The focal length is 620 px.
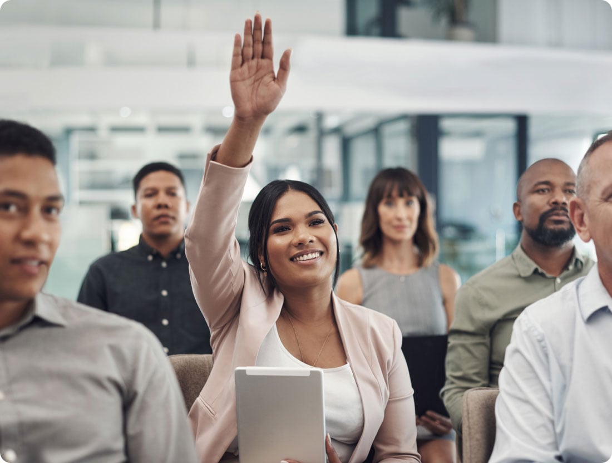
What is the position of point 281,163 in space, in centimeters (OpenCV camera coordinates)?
(-25, -67, 615)

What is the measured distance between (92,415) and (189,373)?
877mm

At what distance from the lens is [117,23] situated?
581 cm

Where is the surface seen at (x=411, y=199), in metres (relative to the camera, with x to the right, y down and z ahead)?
(0.54, -0.16, 3.15)

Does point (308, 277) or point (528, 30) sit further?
point (528, 30)

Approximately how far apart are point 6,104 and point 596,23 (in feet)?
19.7

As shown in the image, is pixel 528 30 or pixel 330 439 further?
pixel 528 30

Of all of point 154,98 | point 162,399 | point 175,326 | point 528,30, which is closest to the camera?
point 162,399

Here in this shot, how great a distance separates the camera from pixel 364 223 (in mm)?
3260

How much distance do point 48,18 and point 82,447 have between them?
5.42m

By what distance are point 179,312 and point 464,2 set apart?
17.2 feet

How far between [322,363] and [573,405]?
0.66m

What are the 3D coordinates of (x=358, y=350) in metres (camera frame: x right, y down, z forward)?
(0.15, 0.34, 1.75)

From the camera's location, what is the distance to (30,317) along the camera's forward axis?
3.54ft

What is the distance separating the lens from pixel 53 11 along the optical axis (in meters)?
5.59

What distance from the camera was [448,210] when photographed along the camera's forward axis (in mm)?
6441

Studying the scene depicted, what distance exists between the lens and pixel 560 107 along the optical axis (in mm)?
6297

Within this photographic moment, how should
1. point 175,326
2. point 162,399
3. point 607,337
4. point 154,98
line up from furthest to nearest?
point 154,98 > point 175,326 > point 607,337 > point 162,399

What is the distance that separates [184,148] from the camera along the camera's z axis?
5969 mm

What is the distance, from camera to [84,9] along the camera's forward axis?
568cm

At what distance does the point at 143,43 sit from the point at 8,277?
5.01m

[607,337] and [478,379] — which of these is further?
[478,379]

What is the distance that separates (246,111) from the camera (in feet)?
4.78
